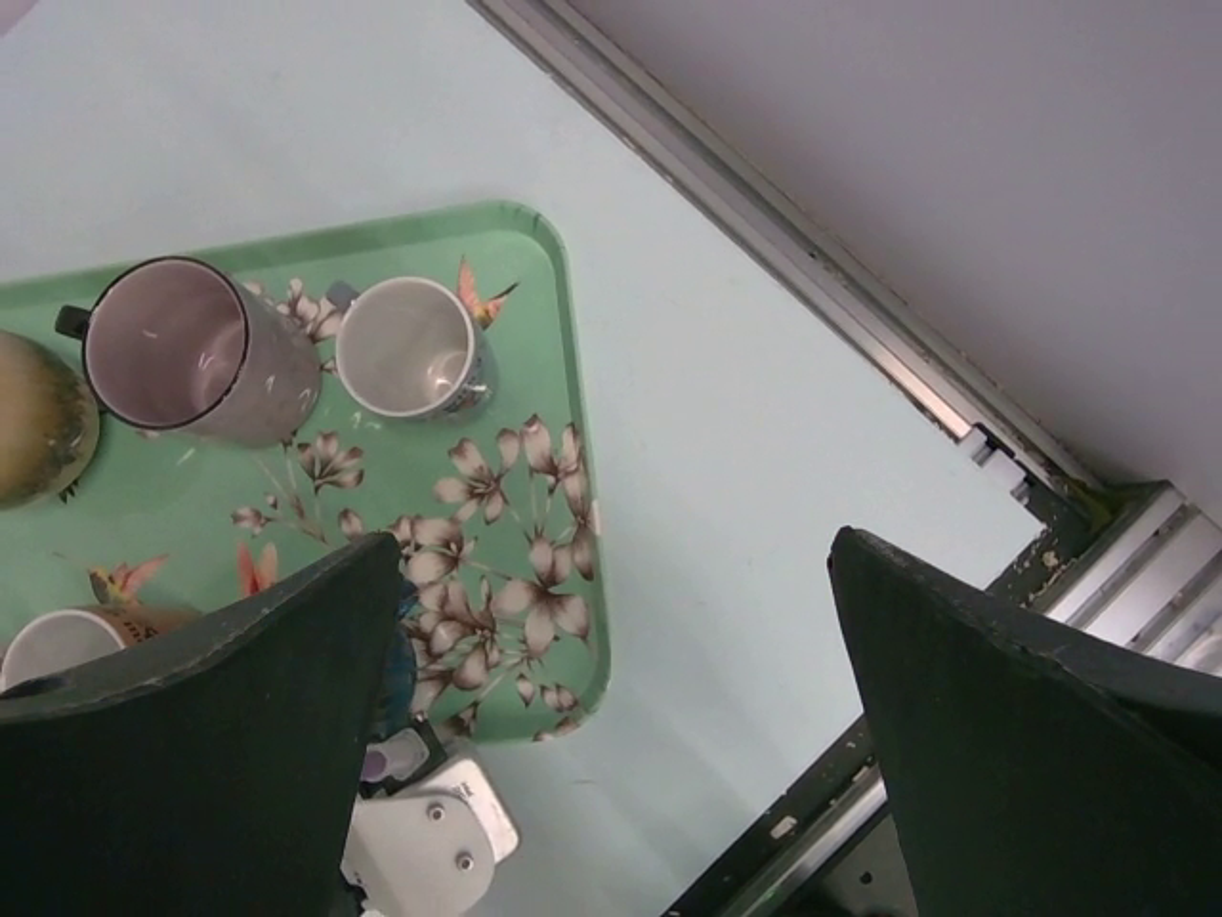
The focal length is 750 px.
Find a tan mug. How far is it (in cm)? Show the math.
Position in the image: (48, 409)
Edges: (49, 352), (49, 491)
Apparent size = 491 − 352 = 139 px
Actual size ≈ 7.8 cm
Depth = focal length × actual size / apparent size = 750 × 7.8 / 139 = 42.1 cm
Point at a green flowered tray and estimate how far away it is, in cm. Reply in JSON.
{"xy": [176, 520], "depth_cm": 44.8}
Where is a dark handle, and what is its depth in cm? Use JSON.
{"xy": [73, 319], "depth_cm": 38.4}
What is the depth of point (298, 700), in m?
0.103
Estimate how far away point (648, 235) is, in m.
0.443
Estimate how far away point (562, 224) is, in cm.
44.8
